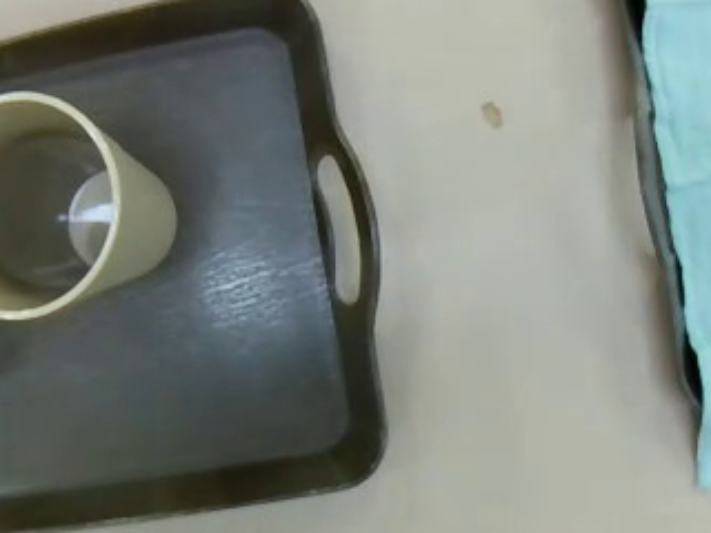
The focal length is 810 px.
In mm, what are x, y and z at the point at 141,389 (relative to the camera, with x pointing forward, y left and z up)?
(458, 126, -71)

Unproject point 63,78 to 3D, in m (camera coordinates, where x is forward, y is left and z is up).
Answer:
(0.453, 0.174, 0.113)

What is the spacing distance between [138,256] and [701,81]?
33.8 cm

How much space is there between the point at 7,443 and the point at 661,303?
40.9 cm

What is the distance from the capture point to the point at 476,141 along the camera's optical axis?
461mm

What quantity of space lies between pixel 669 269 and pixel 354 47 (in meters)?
0.223

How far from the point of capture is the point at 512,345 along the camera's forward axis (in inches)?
18.26

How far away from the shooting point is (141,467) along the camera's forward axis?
1.510ft

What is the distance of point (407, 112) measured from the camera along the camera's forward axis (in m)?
0.460

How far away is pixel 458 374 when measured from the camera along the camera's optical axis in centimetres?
46.4

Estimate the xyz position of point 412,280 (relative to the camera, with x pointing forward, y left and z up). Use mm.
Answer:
(462, -32, -8)

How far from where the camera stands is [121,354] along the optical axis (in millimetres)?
457

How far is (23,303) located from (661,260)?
0.346m

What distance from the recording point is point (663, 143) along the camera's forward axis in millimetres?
450

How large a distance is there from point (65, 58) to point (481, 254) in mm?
270

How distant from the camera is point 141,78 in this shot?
45.3cm

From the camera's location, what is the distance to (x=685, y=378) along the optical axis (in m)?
0.448
